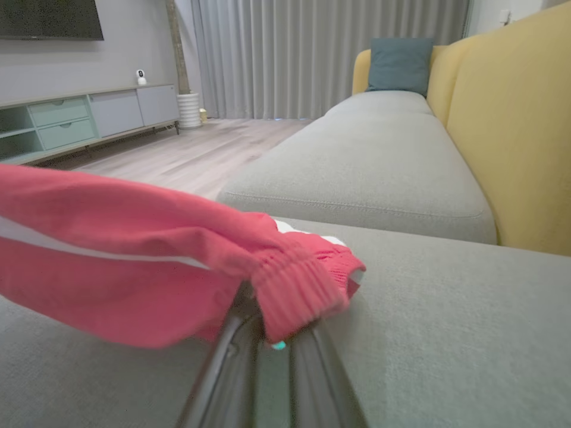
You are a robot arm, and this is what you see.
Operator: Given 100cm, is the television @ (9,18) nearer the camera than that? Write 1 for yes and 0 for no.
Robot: 0
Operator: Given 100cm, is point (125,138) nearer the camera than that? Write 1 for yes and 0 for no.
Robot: 0
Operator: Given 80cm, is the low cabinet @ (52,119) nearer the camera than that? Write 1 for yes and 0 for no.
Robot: 0
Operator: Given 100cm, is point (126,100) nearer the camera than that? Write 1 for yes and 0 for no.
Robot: 0
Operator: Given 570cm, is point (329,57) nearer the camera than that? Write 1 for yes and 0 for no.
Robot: 1
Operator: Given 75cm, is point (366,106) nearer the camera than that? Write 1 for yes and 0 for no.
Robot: 0
